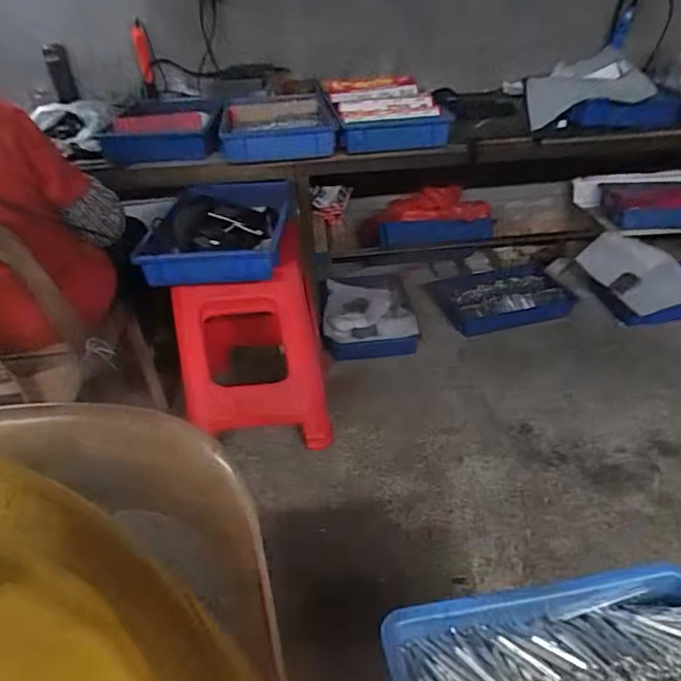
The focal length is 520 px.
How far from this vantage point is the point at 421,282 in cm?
193.1

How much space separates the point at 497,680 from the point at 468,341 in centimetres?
128.1

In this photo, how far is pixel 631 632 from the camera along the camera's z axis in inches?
17.32

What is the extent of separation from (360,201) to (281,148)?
2.043 feet

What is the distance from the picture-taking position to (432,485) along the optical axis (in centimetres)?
121.5

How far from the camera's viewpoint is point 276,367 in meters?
1.879

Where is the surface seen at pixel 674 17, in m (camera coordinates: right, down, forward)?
(1.031, -0.997, 1.616)

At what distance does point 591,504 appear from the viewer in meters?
1.163

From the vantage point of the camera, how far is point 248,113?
54.21 inches

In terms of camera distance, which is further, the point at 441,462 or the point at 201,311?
the point at 441,462

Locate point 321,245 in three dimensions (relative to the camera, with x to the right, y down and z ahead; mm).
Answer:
(-53, -270, 1484)

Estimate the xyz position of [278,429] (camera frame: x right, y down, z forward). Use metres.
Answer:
(-0.157, 0.224, 1.325)

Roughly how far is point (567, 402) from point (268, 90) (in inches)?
45.02

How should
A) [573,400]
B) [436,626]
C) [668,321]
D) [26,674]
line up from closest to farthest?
[26,674], [436,626], [573,400], [668,321]

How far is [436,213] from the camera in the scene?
1.706 meters

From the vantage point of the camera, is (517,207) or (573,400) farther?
(517,207)

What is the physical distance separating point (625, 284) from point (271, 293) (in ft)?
4.104

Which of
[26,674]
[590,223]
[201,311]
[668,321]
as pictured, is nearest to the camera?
[26,674]

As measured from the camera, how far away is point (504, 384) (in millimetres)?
1471

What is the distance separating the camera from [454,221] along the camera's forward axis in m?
1.677

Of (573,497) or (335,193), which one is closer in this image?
(573,497)

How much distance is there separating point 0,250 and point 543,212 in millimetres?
1689

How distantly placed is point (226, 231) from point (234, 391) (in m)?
0.367
